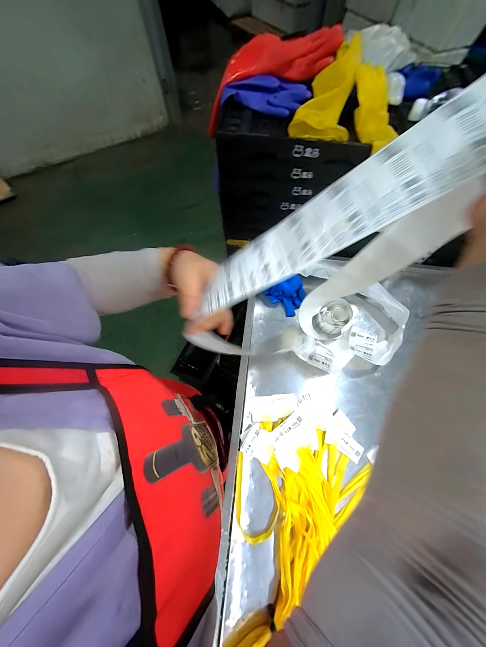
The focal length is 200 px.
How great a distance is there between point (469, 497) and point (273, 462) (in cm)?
43.6

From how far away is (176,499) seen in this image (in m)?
0.190

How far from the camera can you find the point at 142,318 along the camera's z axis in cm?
134.6

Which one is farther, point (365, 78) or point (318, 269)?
point (318, 269)

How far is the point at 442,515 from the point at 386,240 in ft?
0.973

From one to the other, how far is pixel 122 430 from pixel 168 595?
0.119 meters

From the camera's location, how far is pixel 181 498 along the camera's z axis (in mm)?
193

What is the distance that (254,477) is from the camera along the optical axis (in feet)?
1.531

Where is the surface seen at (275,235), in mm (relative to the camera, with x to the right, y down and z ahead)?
(34, -89, 209)

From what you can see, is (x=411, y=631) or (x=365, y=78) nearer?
(x=411, y=631)

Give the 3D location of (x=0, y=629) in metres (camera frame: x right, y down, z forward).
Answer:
(-0.114, 0.144, 0.097)

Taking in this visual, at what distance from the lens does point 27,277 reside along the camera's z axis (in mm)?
249

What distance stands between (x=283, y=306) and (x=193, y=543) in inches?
21.13

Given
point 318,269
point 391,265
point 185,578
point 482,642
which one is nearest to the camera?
point 482,642

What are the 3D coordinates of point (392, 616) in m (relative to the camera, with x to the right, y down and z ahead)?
(0.075, 0.146, 0.102)

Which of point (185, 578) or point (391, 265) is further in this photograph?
point (391, 265)

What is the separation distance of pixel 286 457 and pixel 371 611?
0.390 m

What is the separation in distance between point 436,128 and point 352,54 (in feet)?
1.582

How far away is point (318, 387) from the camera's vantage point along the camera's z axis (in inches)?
21.73

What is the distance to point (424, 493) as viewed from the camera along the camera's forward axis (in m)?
0.115

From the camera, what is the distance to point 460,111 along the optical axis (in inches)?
5.71

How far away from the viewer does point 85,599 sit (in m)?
0.119

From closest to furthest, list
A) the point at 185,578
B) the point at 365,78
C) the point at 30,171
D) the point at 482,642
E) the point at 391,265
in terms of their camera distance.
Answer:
the point at 482,642 < the point at 185,578 < the point at 391,265 < the point at 365,78 < the point at 30,171
